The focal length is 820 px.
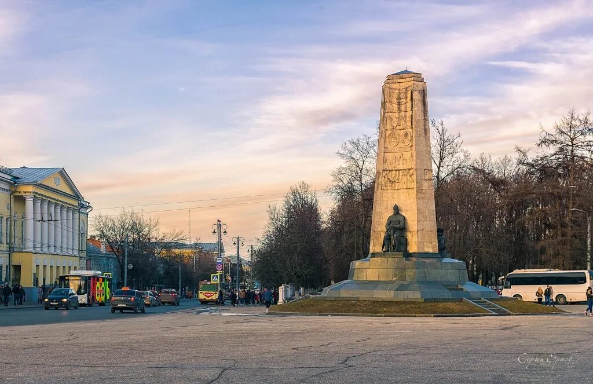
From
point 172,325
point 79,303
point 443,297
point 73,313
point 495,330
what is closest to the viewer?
point 495,330

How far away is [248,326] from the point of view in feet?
82.5

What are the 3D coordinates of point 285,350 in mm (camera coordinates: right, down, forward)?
(-221, 3087, 15945)

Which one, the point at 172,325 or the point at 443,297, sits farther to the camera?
the point at 443,297

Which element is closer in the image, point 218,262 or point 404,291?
point 404,291

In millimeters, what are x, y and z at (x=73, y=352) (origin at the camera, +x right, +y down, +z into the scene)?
(-4287, 3088, 15719)

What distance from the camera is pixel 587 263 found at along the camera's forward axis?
197 ft

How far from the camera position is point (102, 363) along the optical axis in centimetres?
1367

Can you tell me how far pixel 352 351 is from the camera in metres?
15.6

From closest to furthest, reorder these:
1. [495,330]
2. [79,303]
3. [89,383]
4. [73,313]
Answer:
[89,383], [495,330], [73,313], [79,303]

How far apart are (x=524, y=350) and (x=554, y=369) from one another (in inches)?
126

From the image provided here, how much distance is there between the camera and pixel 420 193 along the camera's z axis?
117 feet

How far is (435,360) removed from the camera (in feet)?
45.6

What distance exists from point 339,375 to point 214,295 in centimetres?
5575

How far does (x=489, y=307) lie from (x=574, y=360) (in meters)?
20.0

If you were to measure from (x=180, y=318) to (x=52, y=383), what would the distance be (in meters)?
21.7

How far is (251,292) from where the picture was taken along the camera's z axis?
72.4m

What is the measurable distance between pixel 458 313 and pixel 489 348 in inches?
614

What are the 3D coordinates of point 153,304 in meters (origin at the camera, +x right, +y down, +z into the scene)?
(-10.63, 8.41, 60.81)

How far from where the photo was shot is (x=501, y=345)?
55.8 ft

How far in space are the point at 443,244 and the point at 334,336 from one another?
18.4 m

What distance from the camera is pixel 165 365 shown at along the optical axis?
1336 centimetres

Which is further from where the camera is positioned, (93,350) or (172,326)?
(172,326)
